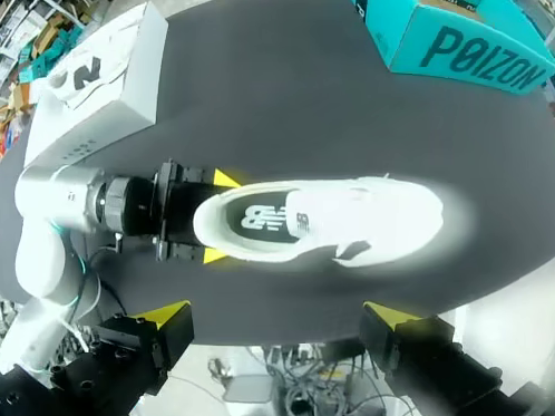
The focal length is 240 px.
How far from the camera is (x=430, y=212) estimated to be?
0.228 metres

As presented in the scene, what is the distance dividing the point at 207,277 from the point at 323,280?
166 mm

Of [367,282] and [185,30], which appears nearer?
[367,282]

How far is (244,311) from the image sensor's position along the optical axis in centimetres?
31.3

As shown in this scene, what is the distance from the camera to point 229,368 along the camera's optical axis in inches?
39.83

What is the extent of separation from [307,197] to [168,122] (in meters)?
0.283

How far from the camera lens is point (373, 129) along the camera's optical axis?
308 mm

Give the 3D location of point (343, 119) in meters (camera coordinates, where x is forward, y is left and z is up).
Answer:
(0.315, -0.095, 0.128)

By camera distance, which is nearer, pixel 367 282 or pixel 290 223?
pixel 290 223

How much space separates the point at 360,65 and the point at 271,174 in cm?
23.7

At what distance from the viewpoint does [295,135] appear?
1.056 ft

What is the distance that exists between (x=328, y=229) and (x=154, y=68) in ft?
1.376

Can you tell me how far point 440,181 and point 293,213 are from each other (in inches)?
9.47

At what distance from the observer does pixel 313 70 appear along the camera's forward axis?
32.6cm

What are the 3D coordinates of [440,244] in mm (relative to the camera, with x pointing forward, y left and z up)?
(283, -241, -51)

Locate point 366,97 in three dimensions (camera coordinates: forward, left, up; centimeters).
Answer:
(31.3, -13.3, 16.9)

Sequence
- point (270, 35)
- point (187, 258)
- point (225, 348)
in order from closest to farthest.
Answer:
point (187, 258) → point (270, 35) → point (225, 348)

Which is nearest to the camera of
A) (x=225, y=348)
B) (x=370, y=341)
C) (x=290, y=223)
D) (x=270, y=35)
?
(x=370, y=341)

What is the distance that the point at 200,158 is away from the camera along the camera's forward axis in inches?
13.32

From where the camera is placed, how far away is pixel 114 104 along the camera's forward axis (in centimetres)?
26.5

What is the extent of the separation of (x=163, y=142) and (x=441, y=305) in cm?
51.9

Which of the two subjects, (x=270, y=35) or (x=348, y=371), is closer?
(x=270, y=35)

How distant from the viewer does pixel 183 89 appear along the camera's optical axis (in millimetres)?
354
